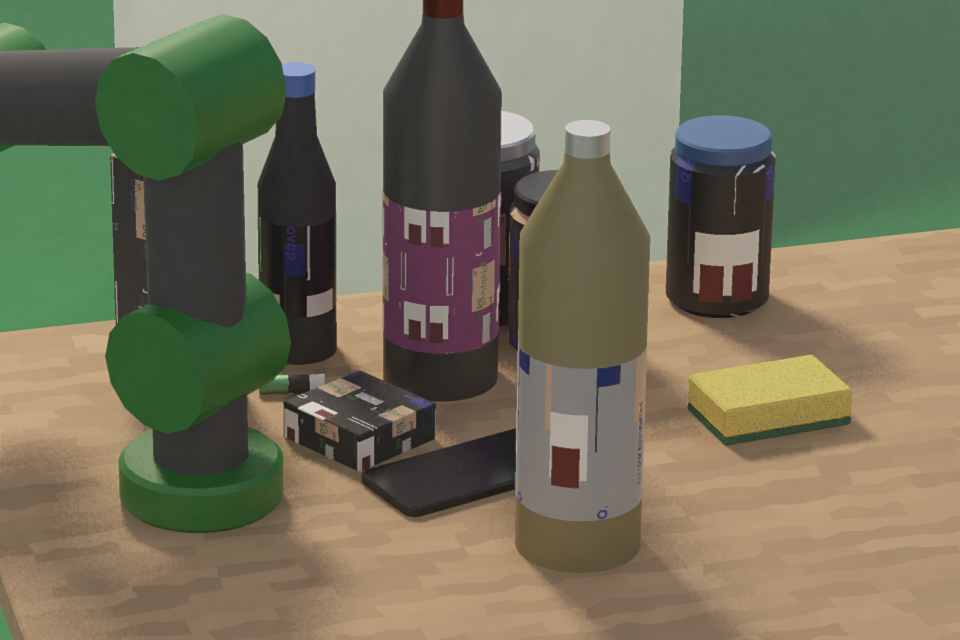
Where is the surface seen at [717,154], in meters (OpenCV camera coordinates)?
(0.184, -0.128, 2.903)

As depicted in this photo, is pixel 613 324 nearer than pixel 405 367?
Yes

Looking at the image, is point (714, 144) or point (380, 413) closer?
point (380, 413)

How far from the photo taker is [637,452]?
255.9 cm

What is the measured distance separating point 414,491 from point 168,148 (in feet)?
1.076

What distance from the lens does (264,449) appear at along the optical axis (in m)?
2.662

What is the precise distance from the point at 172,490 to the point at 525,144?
45.8 centimetres

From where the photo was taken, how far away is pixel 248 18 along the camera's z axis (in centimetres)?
439.5

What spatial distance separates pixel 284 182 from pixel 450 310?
161 mm

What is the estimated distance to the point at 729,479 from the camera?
270.5 centimetres

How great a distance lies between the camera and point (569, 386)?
2515 mm

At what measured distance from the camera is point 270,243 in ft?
9.319

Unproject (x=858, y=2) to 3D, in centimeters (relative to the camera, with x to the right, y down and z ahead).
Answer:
(57.0, -47.8, 563.0)

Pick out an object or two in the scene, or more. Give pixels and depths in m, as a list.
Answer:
- battery (293, 384): 2.819 m
- bottle (300, 223): 2.826 m

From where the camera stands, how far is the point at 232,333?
8.488 feet

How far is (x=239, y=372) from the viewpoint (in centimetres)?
259.1

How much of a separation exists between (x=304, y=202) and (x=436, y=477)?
26.3cm

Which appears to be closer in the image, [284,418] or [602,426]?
[602,426]
